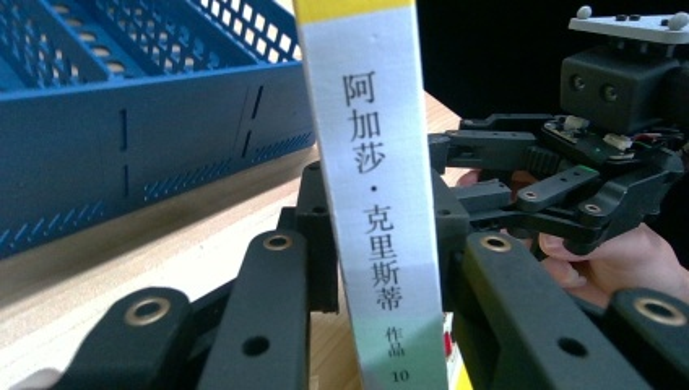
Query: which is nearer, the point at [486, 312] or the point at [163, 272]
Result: The point at [486, 312] is nearer the lens.
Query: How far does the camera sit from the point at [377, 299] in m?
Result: Somewhere near 0.074 m.
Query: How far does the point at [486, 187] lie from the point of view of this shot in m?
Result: I'd estimate 0.151 m.
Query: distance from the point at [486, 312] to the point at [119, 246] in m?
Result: It's about 0.200 m.
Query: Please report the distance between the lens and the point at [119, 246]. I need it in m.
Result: 0.195 m or so.
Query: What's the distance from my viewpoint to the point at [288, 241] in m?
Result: It's about 0.077 m away.
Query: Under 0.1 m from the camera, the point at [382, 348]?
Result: Yes.
